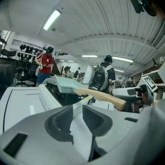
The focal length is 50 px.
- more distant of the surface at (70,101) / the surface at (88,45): The surface at (88,45)
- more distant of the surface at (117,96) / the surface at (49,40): The surface at (49,40)
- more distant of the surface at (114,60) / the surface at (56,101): The surface at (114,60)
